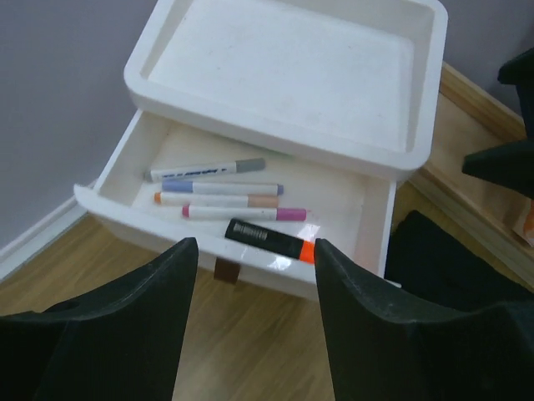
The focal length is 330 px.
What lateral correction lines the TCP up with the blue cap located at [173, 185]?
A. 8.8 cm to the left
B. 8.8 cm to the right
A

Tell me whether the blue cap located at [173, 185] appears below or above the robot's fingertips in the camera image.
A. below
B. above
B

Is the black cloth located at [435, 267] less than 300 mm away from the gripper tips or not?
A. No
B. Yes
A

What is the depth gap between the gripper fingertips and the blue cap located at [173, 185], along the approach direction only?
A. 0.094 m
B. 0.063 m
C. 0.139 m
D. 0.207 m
C

